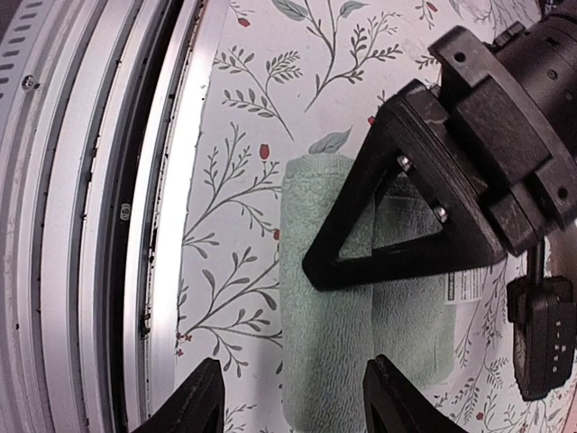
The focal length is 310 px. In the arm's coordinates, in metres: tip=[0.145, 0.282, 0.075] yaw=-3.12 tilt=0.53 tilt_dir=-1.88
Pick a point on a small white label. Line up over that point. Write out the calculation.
Small white label: pixel (463, 288)
Going straight down, the gripper lands at: (270, 318)
Error right in the picture ≈ 0.129 m
Error up in the picture ≈ 0.004 m
Picture right, in the arm's axes = (cos(yaw), sin(yaw)) = (cos(-3.12), sin(-3.12)) = (-1.000, -0.022)
Picture up, in the arm's axes = (-sin(yaw), cos(yaw)) = (0.022, -1.000)
Move = error right × picture right + error up × picture up = 0.129 × (-1.000, -0.022) + 0.004 × (0.022, -1.000) = (-0.129, -0.007) m
Goal = tip + move = (0.145, 0.282) + (-0.129, -0.007) = (0.016, 0.275) m
Length of the move = √((-0.129)² + (-0.007)²) = 0.129 m
Lined up before the move (within 0.02 m)? 0.129 ≥ 0.02, so no
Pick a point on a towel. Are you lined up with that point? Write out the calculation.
Towel: pixel (327, 334)
Going straight down, the gripper lands at: (270, 318)
Error right in the picture ≈ 0.020 m
Error up in the picture ≈ 0.002 m
Picture right, in the arm's axes = (cos(yaw), sin(yaw)) = (cos(-3.12), sin(-3.12)) = (-1.000, -0.022)
Picture up, in the arm's axes = (-sin(yaw), cos(yaw)) = (0.022, -1.000)
Move = error right × picture right + error up × picture up = 0.020 × (-1.000, -0.022) + 0.002 × (0.022, -1.000) = (-0.020, -0.002) m
Goal = tip + move = (0.145, 0.282) + (-0.020, -0.002) = (0.125, 0.280) m
Length of the move = √((-0.020)² + (-0.002)²) = 0.02010 m
Lined up (within 0.02 m)? 0.02010 ≥ 0.02, so no
